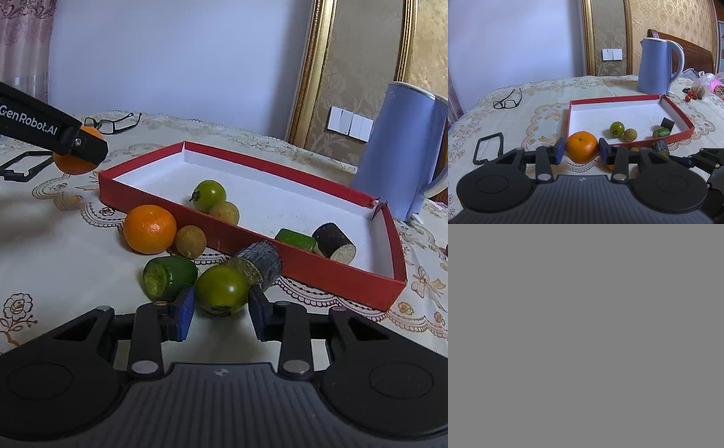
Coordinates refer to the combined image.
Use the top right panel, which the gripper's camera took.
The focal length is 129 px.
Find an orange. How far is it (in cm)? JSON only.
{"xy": [581, 146], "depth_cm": 13.3}
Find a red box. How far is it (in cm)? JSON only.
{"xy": [677, 137], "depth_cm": 22.7}
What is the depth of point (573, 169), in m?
0.21
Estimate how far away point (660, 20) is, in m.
0.88
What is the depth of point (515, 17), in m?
0.67
